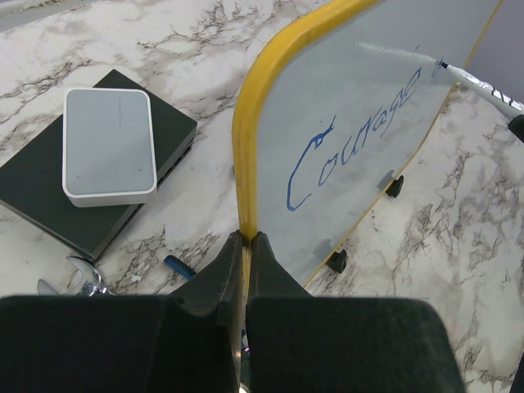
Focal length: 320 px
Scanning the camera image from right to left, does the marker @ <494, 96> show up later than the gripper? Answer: no
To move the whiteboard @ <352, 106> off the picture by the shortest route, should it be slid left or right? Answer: right
